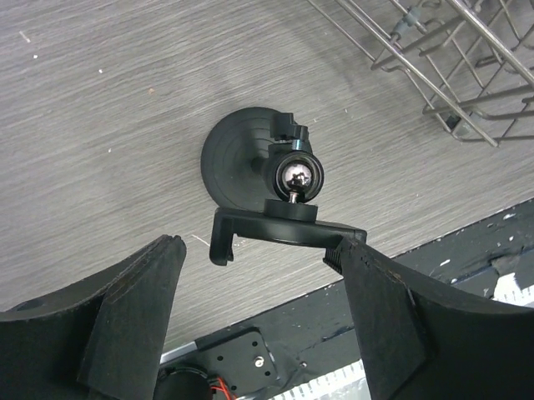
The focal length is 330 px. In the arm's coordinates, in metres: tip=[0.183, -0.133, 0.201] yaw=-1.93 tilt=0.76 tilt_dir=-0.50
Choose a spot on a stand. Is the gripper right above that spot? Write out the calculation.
Stand: at (275, 187)
Spot straight below the gripper: (260, 241)
Offset right in the image ≈ 0.010 m
Offset up in the image ≈ 0.023 m
Image right, in the arm's axes = (cos(yaw), sin(yaw)) = (cos(-1.93), sin(-1.93)) = (-0.352, -0.936)
Image up, in the arm's axes = (-sin(yaw), cos(yaw)) = (0.936, -0.352)
Move = offset right × image right + offset up × image up = 0.010 × (-0.352, -0.936) + 0.023 × (0.936, -0.352) = (0.018, -0.017) m
Target = tip + move = (0.183, -0.133) + (0.018, -0.017) = (0.201, -0.150) m
Distance to move = √(0.018² + (-0.017)²) = 0.025 m
Lined up (within 0.02 m)? 0.025 ≥ 0.02, so no
